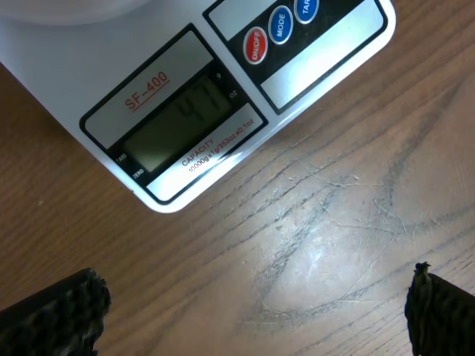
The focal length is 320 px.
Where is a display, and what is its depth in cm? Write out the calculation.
Location: (188, 119)
Edge pixels: (135, 158), (222, 92)
Size in the image = sqrt((222 - 135)**2 + (158 - 92)**2) = 109 px
Actual size ~ 5.1 cm
Depth = focal length * actual size / size in the image = 320 * 5.1 / 109 = 15.0 cm
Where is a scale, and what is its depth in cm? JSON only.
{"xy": [172, 82], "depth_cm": 14.3}
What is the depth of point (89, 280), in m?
0.091
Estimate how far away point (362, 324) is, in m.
0.209
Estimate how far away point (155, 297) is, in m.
0.191
